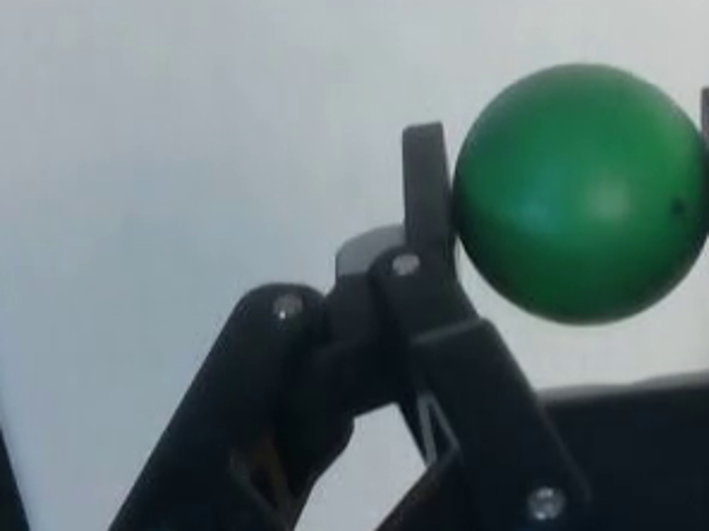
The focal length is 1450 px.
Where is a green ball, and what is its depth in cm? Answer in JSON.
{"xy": [580, 171], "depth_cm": 19.6}
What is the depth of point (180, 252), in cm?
51.5
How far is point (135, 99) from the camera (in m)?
0.482
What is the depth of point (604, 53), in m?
0.462
